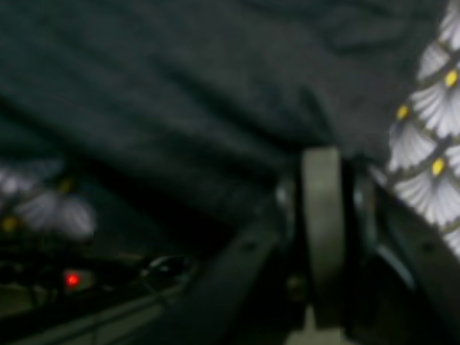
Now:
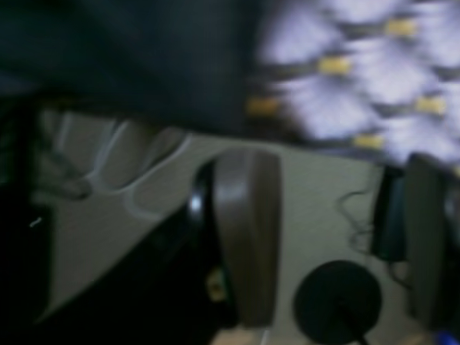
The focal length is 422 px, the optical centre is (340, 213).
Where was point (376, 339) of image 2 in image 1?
out of view
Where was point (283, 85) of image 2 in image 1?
out of view
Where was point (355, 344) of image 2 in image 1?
out of view
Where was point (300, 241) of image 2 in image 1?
out of view
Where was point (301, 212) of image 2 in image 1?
out of view
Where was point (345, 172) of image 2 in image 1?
out of view
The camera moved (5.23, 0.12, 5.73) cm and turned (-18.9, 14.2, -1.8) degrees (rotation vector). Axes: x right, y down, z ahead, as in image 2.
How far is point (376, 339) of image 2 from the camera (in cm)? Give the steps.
In image 1: out of view, so can't triangulate
Depth ≈ 105.1 cm
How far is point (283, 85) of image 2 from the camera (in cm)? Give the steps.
In image 1: out of view, so can't triangulate
Depth ≈ 13.7 cm
